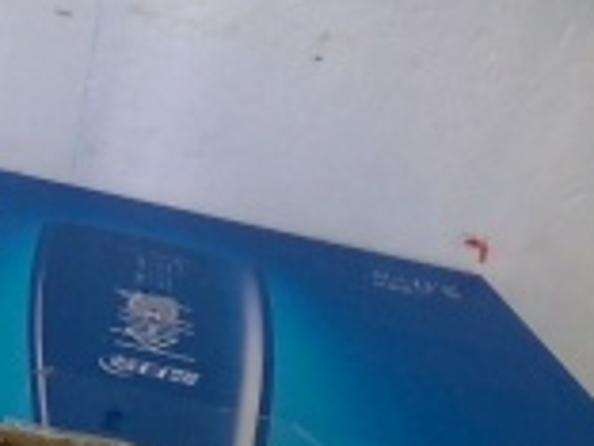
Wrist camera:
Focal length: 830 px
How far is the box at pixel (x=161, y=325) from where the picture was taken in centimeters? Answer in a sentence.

Judging by eye, the box at pixel (x=161, y=325) is 19.5 centimetres from the camera.

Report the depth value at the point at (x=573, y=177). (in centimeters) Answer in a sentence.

Seen from the camera, the point at (x=573, y=177) lies at a depth of 31.7 centimetres.

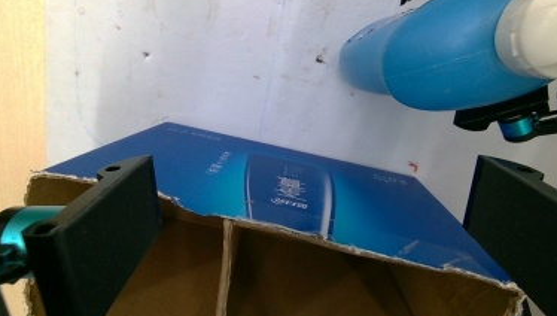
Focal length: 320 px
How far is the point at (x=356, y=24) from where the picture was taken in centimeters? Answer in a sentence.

Judging by eye, the point at (x=356, y=24) is 27.6 centimetres from the camera.

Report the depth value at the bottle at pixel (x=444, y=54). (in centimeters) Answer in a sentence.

Seen from the camera, the bottle at pixel (x=444, y=54) lies at a depth of 12.7 centimetres.

